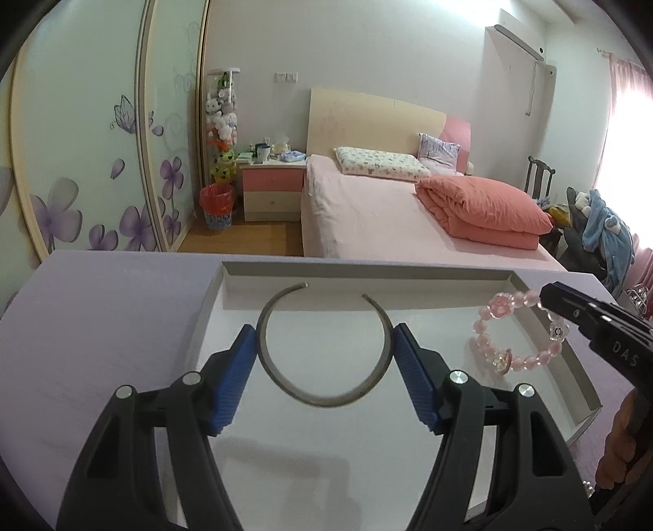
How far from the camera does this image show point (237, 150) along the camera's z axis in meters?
1.820

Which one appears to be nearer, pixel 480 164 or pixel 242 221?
pixel 242 221

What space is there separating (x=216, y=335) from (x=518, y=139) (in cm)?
320.6

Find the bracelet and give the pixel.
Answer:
(510, 355)

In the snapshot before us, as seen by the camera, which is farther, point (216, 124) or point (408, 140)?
point (408, 140)

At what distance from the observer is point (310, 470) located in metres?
0.111

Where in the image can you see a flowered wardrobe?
[82, 163]

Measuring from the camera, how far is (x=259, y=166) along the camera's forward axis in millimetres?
1604

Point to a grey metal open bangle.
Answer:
[325,402]

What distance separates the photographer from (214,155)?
1.688 m

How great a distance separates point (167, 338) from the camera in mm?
171

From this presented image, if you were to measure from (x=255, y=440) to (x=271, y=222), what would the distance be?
6.045 ft

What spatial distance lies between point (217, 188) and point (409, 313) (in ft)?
6.005

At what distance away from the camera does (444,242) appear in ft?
3.353

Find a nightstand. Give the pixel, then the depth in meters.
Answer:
(272,184), 1.699 meters

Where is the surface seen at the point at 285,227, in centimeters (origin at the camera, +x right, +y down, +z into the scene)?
(-30.1, -29.4, 183.3)

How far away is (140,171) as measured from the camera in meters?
0.977

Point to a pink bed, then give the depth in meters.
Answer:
[388, 213], 1.169 meters

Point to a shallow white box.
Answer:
[229,282]

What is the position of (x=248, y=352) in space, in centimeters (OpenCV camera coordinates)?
(-3.4, 3.7, 10.2)

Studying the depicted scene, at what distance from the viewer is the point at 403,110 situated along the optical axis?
170.8 cm

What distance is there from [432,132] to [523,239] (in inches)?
51.03

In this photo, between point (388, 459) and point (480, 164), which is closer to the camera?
point (388, 459)
